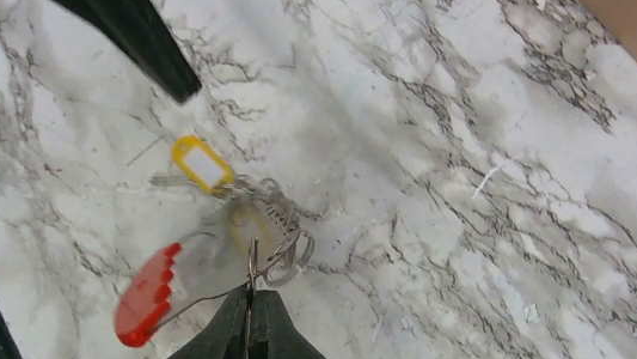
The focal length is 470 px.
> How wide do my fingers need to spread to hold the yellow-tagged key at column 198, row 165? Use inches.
Close to 0.9 inches.
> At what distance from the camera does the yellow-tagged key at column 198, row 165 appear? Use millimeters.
303 millimeters, roughly.
